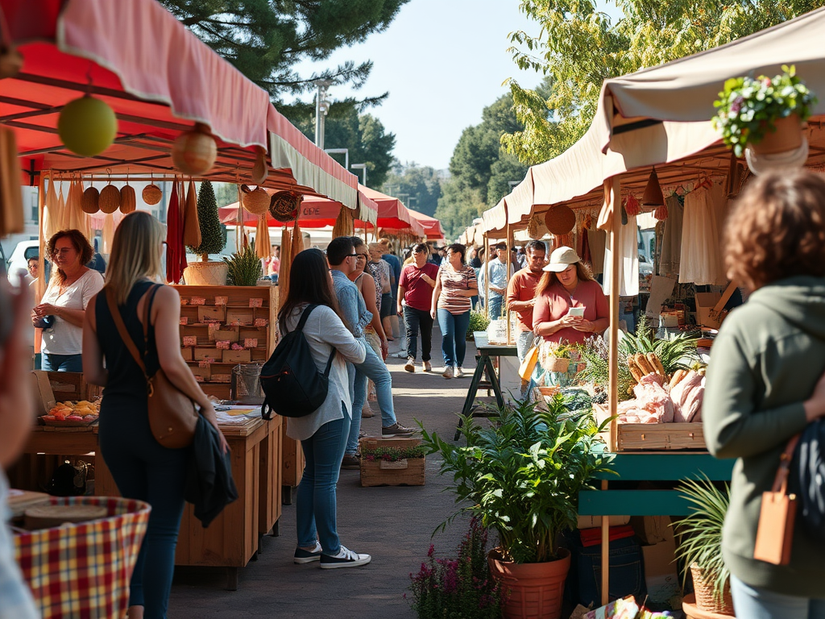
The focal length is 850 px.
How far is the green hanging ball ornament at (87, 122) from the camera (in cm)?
274.8
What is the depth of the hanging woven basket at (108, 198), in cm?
778.9
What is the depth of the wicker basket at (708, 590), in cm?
392.8
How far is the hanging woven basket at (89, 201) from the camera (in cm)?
770.3
